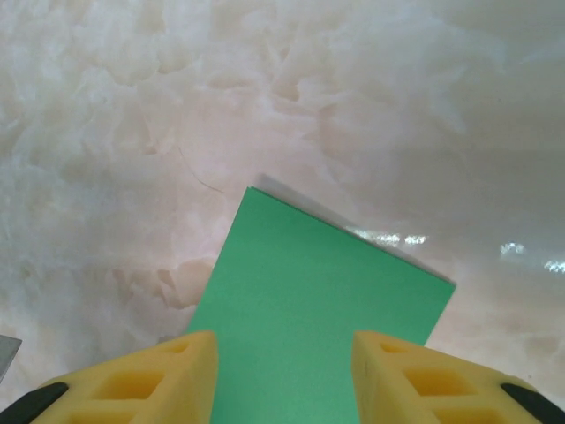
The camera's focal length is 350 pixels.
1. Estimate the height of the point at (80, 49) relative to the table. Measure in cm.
0.0
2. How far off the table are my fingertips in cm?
5.9
